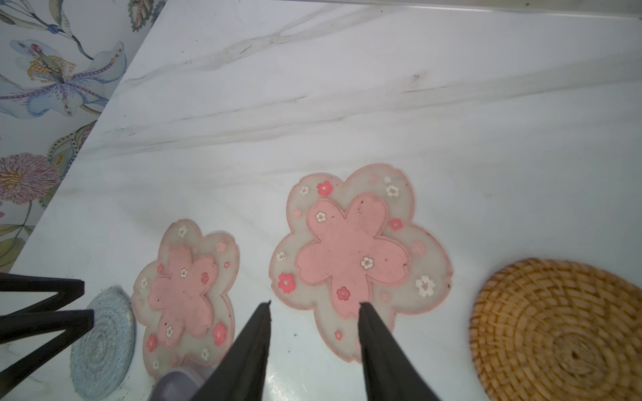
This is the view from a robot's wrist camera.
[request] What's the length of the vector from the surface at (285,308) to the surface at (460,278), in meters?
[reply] 0.15 m
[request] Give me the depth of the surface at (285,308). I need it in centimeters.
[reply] 21 cm
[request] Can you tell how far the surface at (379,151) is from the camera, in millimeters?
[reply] 213 mm
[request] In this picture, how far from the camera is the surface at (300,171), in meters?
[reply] 0.24 m
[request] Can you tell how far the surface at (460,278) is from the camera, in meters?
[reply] 0.17 m
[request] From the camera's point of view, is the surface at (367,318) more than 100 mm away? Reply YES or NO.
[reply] NO
